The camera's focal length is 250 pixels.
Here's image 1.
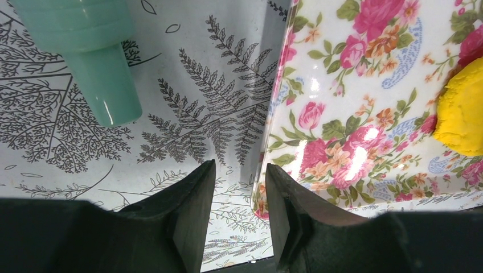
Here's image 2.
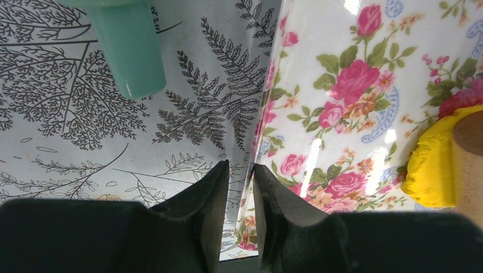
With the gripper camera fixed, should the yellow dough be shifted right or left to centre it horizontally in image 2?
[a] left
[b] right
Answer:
a
